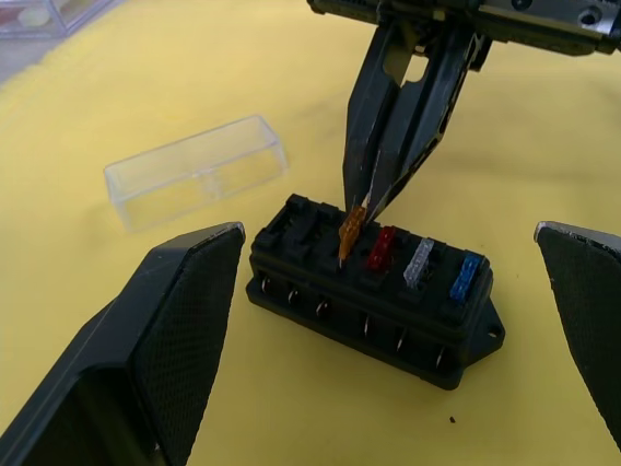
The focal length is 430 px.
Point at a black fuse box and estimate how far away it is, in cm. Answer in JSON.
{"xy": [429, 334], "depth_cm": 14.0}
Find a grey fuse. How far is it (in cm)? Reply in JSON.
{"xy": [417, 266], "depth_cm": 14.9}
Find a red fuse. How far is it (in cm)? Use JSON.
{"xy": [379, 257], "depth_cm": 15.1}
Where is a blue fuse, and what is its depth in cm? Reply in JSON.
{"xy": [460, 288], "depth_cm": 14.0}
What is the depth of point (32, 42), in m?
0.44
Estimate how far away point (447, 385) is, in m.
0.14
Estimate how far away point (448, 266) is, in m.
0.15
